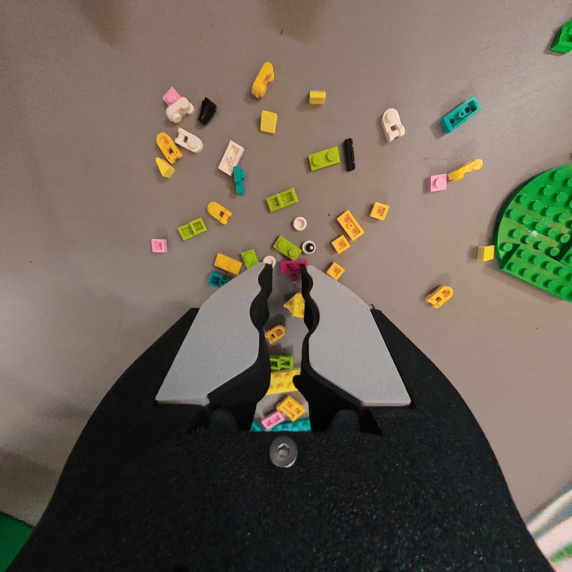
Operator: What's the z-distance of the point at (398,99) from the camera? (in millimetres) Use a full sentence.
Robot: In this image, the depth of the point at (398,99) is roughly 123 mm.
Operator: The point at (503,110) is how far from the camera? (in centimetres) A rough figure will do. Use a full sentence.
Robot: The z-distance from the camera to the point at (503,110) is 12 cm.
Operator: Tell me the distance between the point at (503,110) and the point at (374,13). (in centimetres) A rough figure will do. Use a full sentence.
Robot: In the real scene, the point at (503,110) and the point at (374,13) are separated by 8 cm, point to point.
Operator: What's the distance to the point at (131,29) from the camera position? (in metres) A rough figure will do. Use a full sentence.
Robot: The point at (131,29) is at a depth of 0.12 m.
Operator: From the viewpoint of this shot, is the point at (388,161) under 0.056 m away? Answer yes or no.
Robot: No.
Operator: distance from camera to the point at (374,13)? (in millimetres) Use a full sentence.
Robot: From the lens, the point at (374,13) is about 115 mm away.
